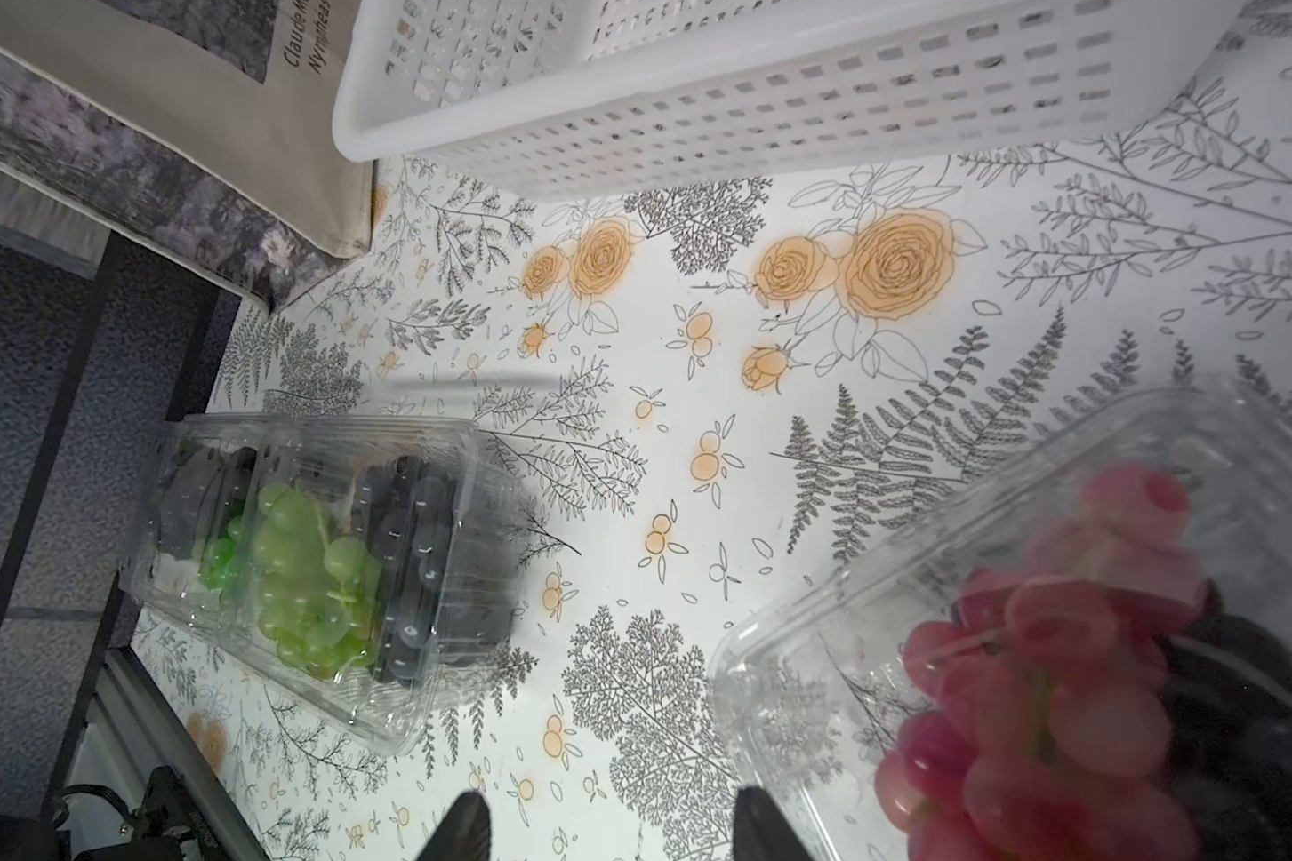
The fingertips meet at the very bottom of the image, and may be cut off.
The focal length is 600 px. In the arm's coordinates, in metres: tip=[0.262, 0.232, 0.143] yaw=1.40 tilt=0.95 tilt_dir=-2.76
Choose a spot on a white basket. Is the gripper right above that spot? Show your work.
White basket: pixel (526, 46)
Spot straight below the gripper: (840, 754)
Offset right in the picture ≈ -0.121 m
Offset up in the picture ≈ 0.331 m
Picture right, in the arm's axes = (cos(yaw), sin(yaw)) = (cos(1.40), sin(1.40)) = (0.170, 0.985)
Picture up, in the arm's axes = (-sin(yaw), cos(yaw)) = (-0.985, 0.170)
Move = offset right · picture right + offset up · picture up = -0.121 · (0.170, 0.985) + 0.331 · (-0.985, 0.170) = (-0.347, -0.063) m
Goal = tip + move = (0.262, 0.232) + (-0.347, -0.063) = (-0.085, 0.169) m
Length of the move = √((-0.347)² + (-0.063)²) = 0.353 m
Lined up (within 0.02 m)? 0.353 ≥ 0.02, so no
